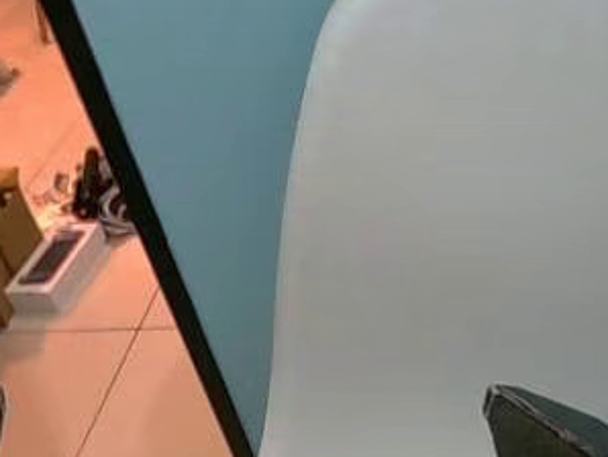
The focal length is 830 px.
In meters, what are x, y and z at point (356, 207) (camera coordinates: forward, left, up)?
(0.487, -0.029, 0.011)

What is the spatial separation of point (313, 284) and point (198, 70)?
15.0 centimetres

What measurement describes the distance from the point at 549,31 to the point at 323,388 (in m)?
0.25

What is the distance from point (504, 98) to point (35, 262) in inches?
55.63

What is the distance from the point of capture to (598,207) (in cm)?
44.5

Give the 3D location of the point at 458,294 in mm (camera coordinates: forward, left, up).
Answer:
(490, -87, -39)

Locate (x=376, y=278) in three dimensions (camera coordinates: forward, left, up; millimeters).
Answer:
(500, -42, -30)

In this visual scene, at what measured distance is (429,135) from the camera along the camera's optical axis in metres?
0.46

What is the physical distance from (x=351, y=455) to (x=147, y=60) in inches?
11.31

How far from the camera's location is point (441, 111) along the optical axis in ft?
1.49

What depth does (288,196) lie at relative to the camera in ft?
1.64

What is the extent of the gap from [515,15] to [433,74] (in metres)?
0.05

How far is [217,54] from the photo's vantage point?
1.668 ft

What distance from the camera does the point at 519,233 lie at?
0.47 m

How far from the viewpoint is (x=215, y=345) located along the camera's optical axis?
66.8cm

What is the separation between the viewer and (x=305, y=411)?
547 millimetres

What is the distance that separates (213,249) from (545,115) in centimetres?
25.7

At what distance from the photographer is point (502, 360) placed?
498 millimetres
